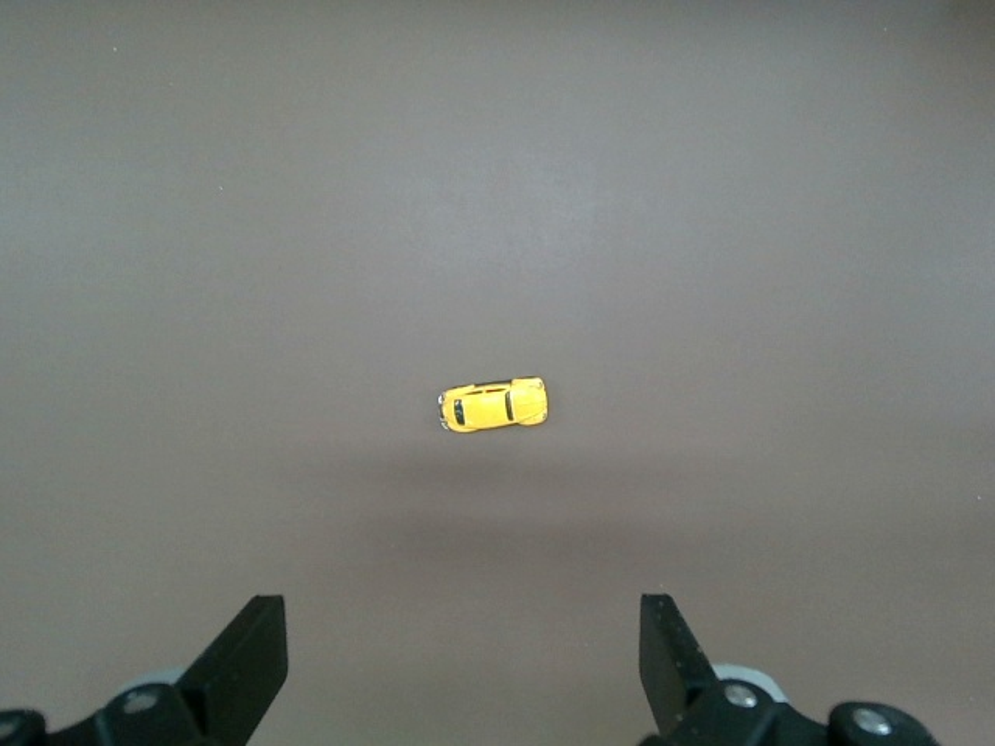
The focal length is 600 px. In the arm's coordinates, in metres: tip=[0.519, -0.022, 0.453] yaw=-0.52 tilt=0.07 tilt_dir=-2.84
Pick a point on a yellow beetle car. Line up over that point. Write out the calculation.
Yellow beetle car: at (471, 407)
Going straight down, the gripper lands at: (513, 378)
Gap right in the image ≈ -0.040 m
Gap up in the image ≈ -0.024 m
Image right, in the arm's axes = (cos(yaw), sin(yaw)) = (cos(-0.52), sin(-0.52)) = (0.868, -0.497)
Image up, in the arm's axes = (-sin(yaw), cos(yaw)) = (0.497, 0.868)
Move = gap right * image right + gap up * image up = -0.040 * (0.868, -0.497) + (-0.024) * (0.497, 0.868) = (-0.047, -0.001) m
Goal = tip + move = (0.519, -0.022) + (-0.047, -0.001) = (0.472, -0.023) m
Distance to move = sqrt((-0.047)^2 + (-0.001)^2) = 0.047 m
Already lined up (within 0.02 m)? 0.047 >= 0.02, so no
